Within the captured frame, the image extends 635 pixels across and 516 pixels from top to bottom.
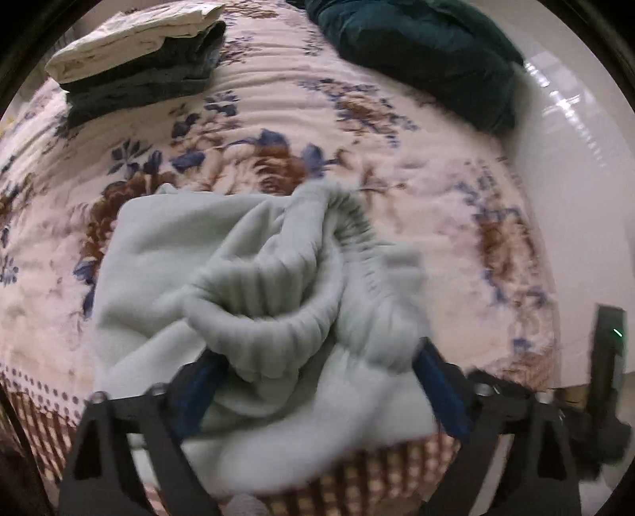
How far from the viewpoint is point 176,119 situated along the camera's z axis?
253 millimetres

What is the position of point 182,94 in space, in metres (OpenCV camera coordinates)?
(-0.228, -0.281, 0.264)

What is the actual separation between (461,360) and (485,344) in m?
0.061

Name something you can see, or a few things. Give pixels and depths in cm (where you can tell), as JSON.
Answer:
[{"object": "dark teal garment", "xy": [416, 52]}, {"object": "floral bedspread", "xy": [278, 119], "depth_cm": 29.9}]

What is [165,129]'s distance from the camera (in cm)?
24.4

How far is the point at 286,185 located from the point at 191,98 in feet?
0.797

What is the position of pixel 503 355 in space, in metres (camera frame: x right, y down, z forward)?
(0.288, 0.140, 0.285)

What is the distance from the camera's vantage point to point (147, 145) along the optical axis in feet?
0.752

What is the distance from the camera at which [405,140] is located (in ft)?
1.189

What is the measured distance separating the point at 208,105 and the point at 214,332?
0.356m

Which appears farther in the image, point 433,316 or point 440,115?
point 440,115

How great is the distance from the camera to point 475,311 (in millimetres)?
290

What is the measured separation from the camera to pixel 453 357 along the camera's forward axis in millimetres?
258

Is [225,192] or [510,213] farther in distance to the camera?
[510,213]

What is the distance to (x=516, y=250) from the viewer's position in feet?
1.231

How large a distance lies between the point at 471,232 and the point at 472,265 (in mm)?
61

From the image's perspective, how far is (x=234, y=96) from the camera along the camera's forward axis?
0.961 feet
